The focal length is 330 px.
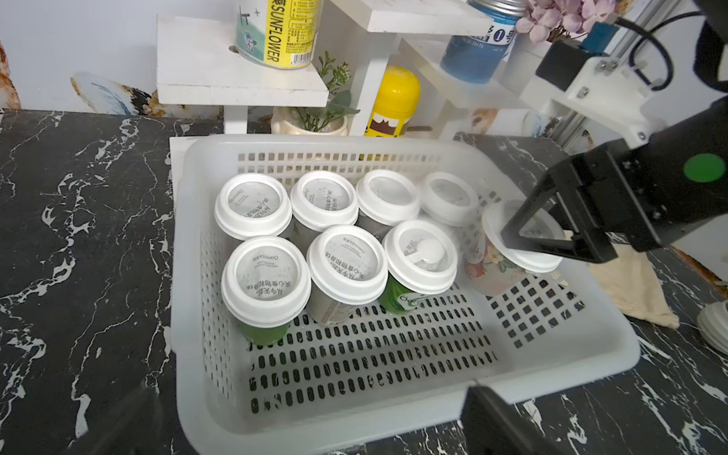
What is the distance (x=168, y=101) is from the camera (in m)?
0.250

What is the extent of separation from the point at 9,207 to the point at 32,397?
8.18 inches

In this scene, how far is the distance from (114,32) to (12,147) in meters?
0.187

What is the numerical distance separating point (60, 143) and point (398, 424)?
19.28 inches

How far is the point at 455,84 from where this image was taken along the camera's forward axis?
405 mm

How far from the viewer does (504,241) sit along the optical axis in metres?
0.328

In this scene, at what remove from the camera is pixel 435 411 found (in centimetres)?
20.8

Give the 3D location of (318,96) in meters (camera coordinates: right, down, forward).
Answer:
(-0.045, -0.116, 0.308)

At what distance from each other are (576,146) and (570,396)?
0.580m

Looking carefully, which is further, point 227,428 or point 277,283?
point 277,283

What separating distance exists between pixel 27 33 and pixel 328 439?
560mm

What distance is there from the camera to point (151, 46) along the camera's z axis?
1.370 feet

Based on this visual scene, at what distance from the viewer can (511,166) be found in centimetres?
65.6

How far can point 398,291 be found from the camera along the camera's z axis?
330mm

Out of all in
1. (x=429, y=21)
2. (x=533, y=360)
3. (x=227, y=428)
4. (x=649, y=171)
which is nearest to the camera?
(x=227, y=428)

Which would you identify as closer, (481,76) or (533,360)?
(533,360)

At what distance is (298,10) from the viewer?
0.281 meters

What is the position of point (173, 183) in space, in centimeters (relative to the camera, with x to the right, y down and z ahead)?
(-23.1, -5.0, 37.2)

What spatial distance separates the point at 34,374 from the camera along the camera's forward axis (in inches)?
8.97

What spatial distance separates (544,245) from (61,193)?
0.492 metres

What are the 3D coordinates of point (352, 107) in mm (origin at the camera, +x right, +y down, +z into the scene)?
(-17, -142, 418)

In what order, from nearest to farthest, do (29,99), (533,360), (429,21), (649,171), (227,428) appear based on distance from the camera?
(227,428) → (649,171) → (429,21) → (533,360) → (29,99)

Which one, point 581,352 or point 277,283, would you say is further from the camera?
point 581,352
